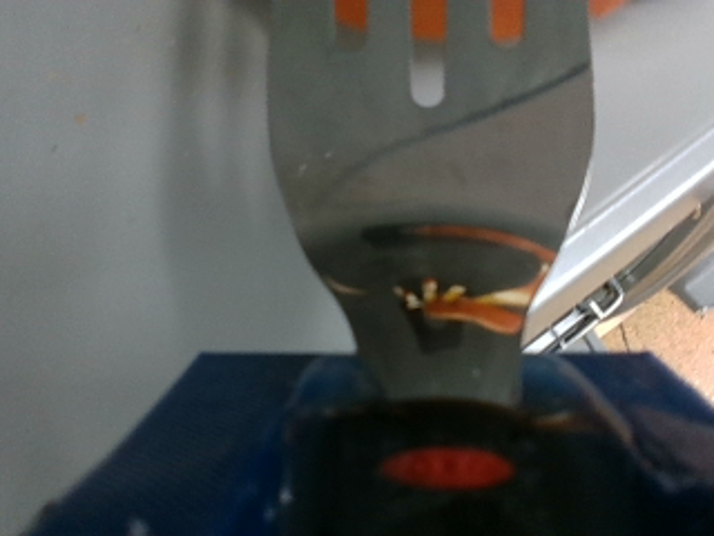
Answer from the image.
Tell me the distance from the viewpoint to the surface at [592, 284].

Approximately 178 mm.

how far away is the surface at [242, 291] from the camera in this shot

The camera is 152 mm from the surface at [242, 291].

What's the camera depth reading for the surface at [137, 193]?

Its depth is about 155 mm.

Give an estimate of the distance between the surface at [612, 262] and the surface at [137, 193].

About 120 mm, straight-line.

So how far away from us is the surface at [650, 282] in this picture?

The surface at [650, 282] sits about 284 mm away.

